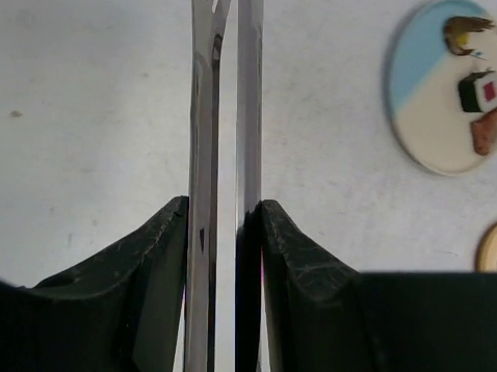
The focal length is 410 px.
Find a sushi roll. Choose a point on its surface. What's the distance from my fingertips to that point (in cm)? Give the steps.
Where the fingertips would meet: pixel (224, 207), depth ≈ 14.9 cm
Sushi roll: pixel (479, 89), depth ≈ 46.5 cm
Forward = object depth − fingertip depth = 46.5 − 14.9 = 31.6 cm
Right of the fingertips ≈ 28.1 cm
Down from the fingertips ≈ -9.9 cm
Straight-line distance = √(forward² + right² + down²) = √(31.6² + 28.1² + (-9.9)²) = 43.4 cm
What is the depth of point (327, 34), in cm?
41.8
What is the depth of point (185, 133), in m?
0.367
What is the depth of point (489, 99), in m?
0.471
